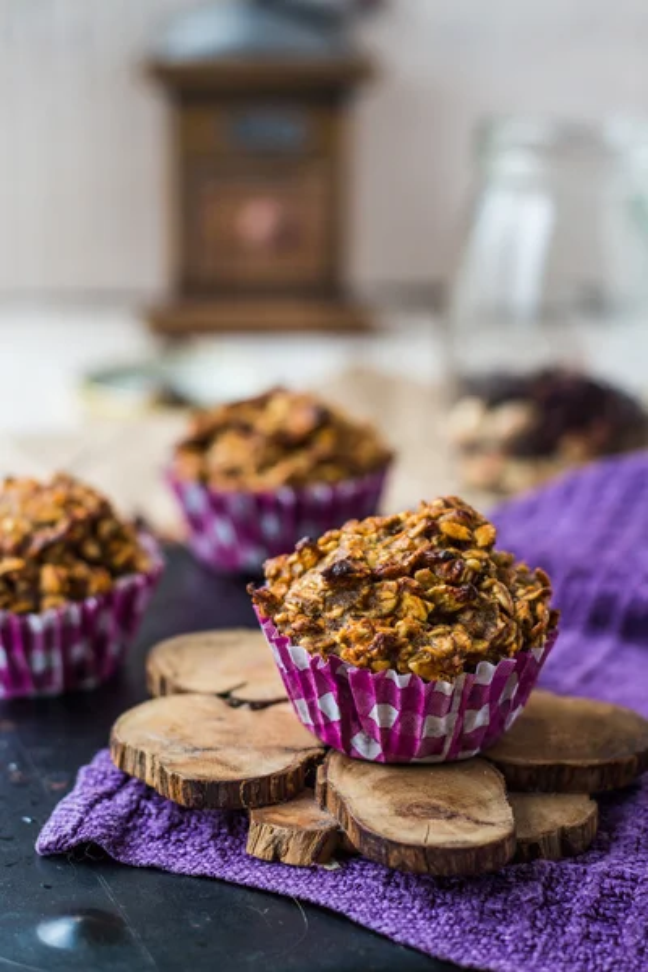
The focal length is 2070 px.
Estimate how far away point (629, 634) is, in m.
0.625
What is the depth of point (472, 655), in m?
0.482
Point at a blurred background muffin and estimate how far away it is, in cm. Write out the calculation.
Location: (272, 475)
Opposite edges: (180, 503), (383, 443)
Size in pixels = sqrt((383 - 180)^2 + (503 - 443)^2) = 212 px
Actual size ≈ 7.1 cm
Distance from the camera = focal length * actual size / size in pixels = 2070 * 7.1 / 212 = 69.3 cm
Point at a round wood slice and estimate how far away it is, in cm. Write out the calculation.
Location: (214, 750)
Opposite edges: (110, 739), (315, 762)
Size in pixels = sqrt((315 - 110)^2 + (762 - 739)^2) = 206 px
Actual size ≈ 4.9 cm
Distance from the camera = focal length * actual size / size in pixels = 2070 * 4.9 / 206 = 49.2 cm
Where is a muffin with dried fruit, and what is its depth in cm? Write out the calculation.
Location: (409, 634)
Opposite edges: (260, 621), (551, 640)
Size in pixels = sqrt((551 - 260)^2 + (640 - 621)^2) = 292 px
Actual size ≈ 6.9 cm
Distance from the camera = focal length * actual size / size in pixels = 2070 * 6.9 / 292 = 48.9 cm
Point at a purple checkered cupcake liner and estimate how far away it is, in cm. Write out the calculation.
Location: (404, 703)
Opposite edges: (290, 697), (520, 710)
Size in pixels = sqrt((520 - 290)^2 + (710 - 697)^2) = 230 px
Actual size ≈ 5.4 cm
Distance from the camera = focal length * actual size / size in pixels = 2070 * 5.4 / 230 = 48.6 cm
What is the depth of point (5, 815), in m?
0.498
